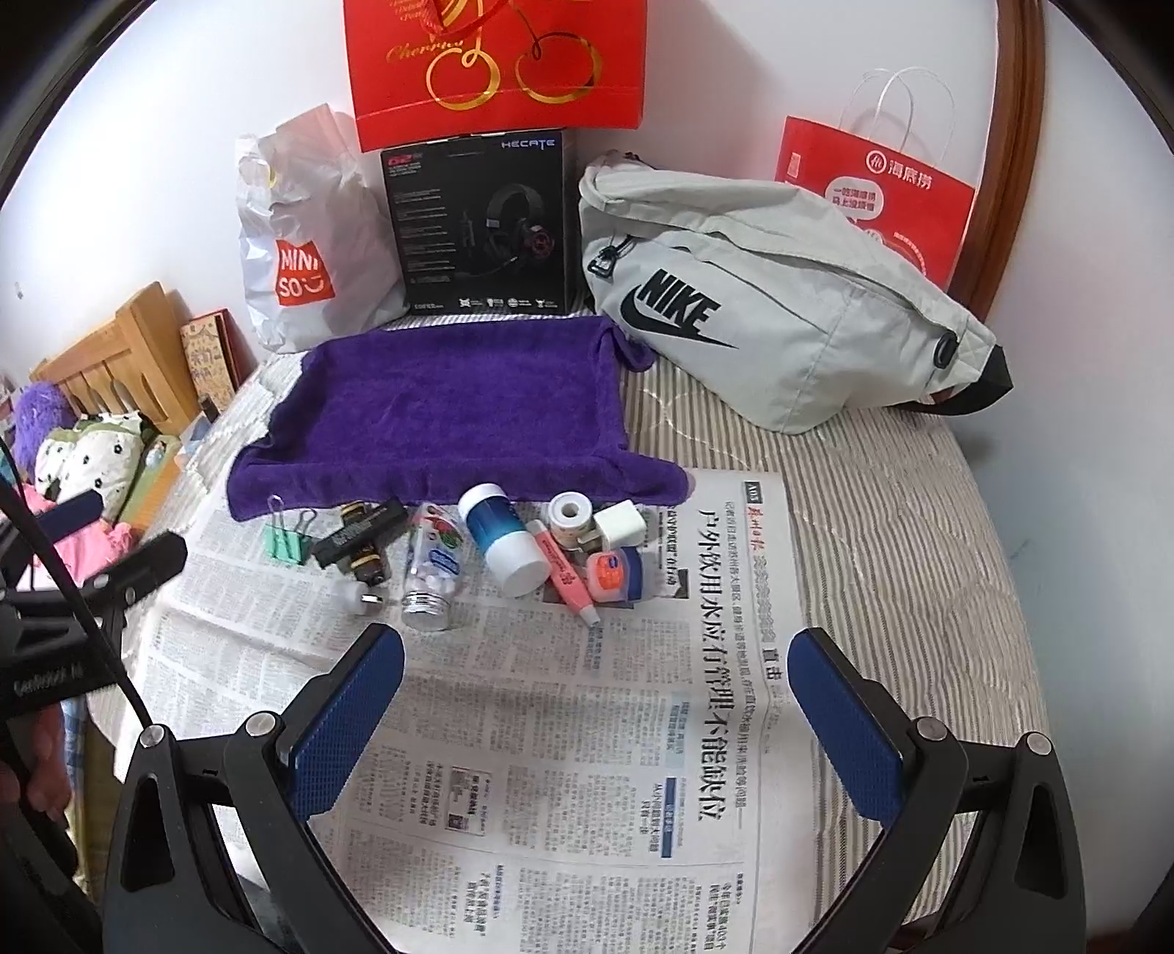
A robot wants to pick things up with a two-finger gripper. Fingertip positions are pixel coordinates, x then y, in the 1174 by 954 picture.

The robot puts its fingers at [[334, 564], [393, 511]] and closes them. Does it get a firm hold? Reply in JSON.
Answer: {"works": false, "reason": "too_narrow"}

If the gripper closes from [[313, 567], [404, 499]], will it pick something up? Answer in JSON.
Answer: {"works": false, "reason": "blocked"}

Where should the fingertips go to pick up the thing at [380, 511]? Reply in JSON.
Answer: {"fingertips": [[352, 510], [376, 567]]}

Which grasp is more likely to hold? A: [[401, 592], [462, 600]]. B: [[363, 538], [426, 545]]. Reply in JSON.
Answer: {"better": "A", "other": "finger_hits_object"}

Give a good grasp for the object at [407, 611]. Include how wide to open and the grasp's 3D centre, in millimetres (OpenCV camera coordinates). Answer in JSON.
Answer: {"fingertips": [[399, 568], [471, 572]], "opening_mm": 53, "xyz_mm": [-109, 47, 285]}

